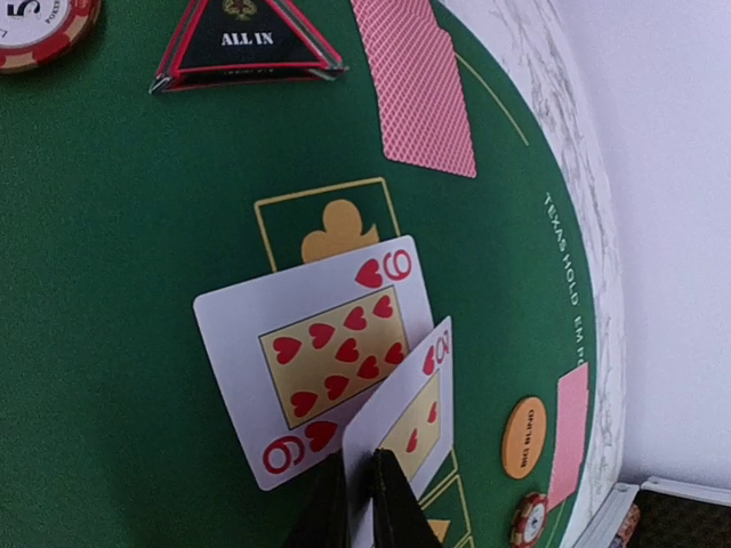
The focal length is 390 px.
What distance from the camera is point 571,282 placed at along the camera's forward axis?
0.260m

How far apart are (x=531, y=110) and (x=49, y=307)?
29.9cm

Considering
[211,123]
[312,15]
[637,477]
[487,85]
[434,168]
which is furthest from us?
[637,477]

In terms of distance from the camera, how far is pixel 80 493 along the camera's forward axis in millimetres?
73

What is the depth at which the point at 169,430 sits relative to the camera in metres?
0.091

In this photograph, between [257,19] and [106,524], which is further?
[257,19]

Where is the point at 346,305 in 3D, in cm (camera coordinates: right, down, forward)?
(-0.3, 1.1, 13.1)

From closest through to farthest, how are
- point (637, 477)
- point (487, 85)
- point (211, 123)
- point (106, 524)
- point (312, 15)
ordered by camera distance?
point (106, 524)
point (211, 123)
point (312, 15)
point (487, 85)
point (637, 477)

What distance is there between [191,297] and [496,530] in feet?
0.674

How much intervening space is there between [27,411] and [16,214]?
48mm

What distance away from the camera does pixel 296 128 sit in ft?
0.409

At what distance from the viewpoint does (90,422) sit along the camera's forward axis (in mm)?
78

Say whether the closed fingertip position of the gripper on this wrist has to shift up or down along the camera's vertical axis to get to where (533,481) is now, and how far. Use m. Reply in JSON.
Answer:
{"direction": "down", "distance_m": 0.083}

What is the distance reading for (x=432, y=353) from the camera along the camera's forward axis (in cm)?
14.4

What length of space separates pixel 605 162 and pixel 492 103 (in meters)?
0.280

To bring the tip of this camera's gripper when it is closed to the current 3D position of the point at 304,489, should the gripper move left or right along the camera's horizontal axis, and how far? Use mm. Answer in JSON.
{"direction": "left", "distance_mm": 18}

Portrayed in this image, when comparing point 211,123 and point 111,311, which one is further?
point 211,123

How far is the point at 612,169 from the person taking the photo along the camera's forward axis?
387 millimetres

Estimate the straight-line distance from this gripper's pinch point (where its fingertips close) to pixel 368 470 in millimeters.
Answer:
6

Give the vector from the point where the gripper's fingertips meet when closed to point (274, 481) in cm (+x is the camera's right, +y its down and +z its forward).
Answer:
(-2.6, 1.3, 1.4)

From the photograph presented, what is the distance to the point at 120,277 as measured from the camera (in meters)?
0.088

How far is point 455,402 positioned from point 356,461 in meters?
0.083

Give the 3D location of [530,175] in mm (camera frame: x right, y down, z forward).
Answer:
(112, -62, 232)

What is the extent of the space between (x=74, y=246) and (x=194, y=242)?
0.033m

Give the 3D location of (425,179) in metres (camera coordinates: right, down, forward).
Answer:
(0.030, -0.039, 0.163)

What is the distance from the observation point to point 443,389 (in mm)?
153

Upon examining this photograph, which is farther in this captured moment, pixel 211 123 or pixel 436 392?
pixel 436 392
